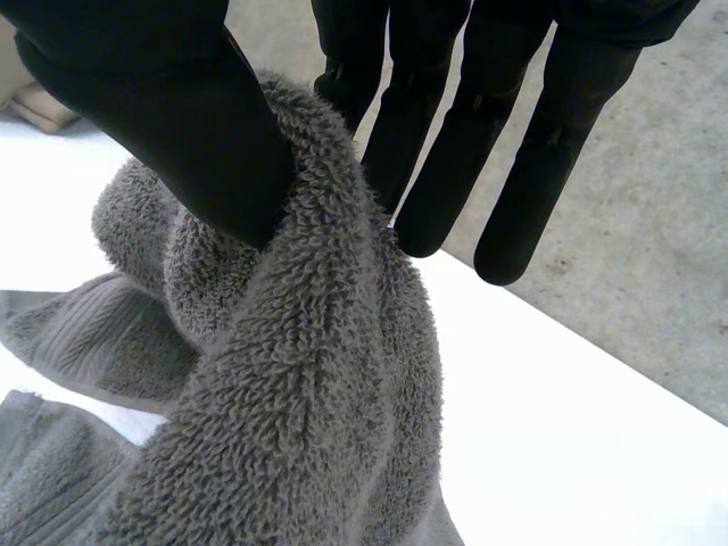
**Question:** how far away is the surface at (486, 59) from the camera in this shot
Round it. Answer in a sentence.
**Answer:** The distance from the camera to the surface at (486, 59) is 5 in.

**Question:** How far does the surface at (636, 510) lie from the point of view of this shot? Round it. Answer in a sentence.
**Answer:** The range from the camera to the surface at (636, 510) is 14 in.

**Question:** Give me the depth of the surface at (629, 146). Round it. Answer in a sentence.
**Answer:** The distance between the camera and the surface at (629, 146) comes out to 22 in.

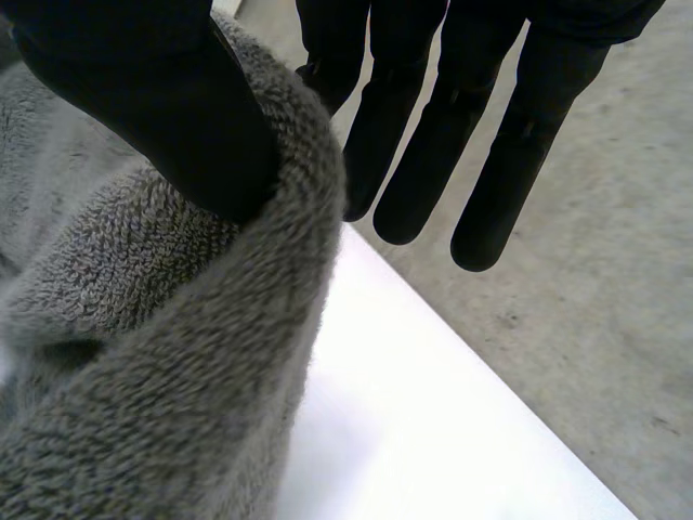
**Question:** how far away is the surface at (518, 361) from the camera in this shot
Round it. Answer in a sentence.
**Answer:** The distance from the camera to the surface at (518, 361) is 24 in.

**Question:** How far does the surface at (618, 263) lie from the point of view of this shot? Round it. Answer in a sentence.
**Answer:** The range from the camera to the surface at (618, 263) is 21 in.

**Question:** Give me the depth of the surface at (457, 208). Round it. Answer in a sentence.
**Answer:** The distance between the camera and the surface at (457, 208) comes out to 25 in.

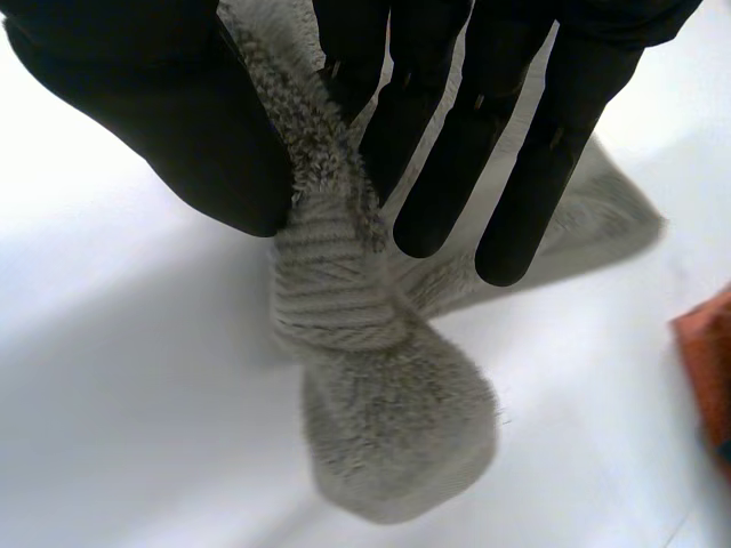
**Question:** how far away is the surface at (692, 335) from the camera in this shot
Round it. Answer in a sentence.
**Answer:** The distance from the camera to the surface at (692, 335) is 11 in.

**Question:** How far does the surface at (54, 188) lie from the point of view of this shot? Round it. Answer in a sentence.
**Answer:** The range from the camera to the surface at (54, 188) is 7 in.

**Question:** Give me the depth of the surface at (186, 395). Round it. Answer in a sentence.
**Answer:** The distance between the camera and the surface at (186, 395) comes out to 7 in.

